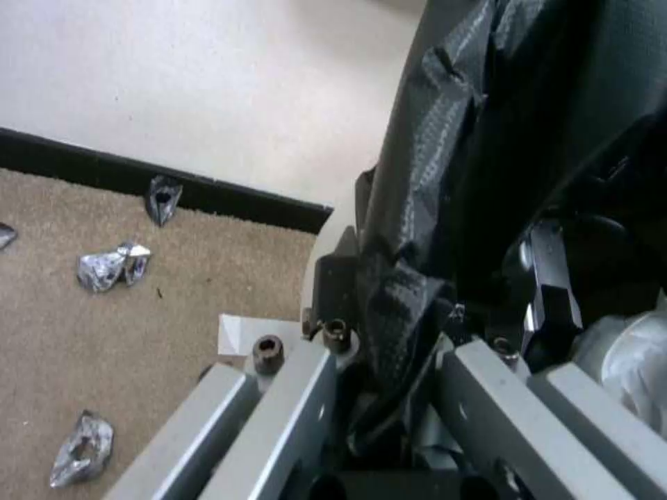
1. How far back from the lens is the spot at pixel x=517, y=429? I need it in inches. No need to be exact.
Roughly 3 inches from the viewpoint.
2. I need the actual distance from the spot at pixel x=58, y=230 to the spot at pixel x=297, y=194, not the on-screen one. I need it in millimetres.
Straight line: 366 millimetres.
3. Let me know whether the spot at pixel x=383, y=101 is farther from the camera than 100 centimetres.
no
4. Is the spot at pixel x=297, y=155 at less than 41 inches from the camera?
yes
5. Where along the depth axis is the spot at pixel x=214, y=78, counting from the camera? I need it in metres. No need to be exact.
It's 0.47 metres away.
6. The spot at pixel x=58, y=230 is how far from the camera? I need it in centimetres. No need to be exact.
That's 49 centimetres.
